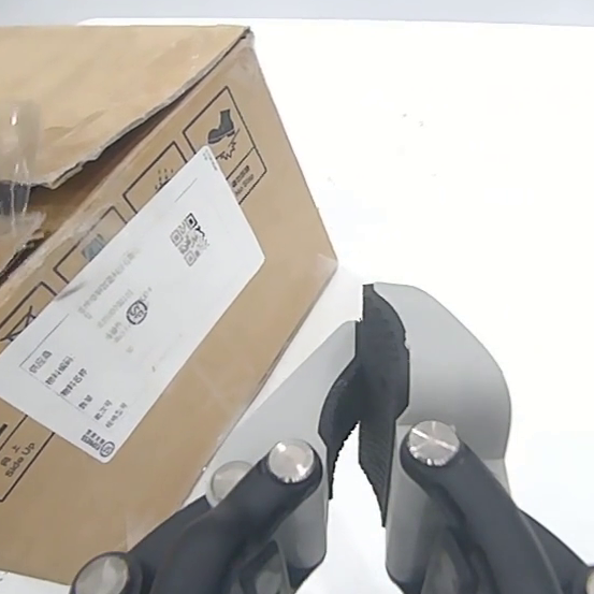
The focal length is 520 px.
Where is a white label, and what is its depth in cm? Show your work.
Position in the image: (103, 350)
Edge pixels: (39, 422), (241, 209)
Size in pixels = √((241 − 39)² + (422 − 209)²) = 294 px
Real size ≈ 13.1 cm
Depth = focal length × real size ÷ size in pixels = 520 × 13.1 ÷ 294 = 23.2 cm
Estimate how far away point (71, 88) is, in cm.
23.6
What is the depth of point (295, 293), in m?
0.33
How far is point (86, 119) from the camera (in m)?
0.21
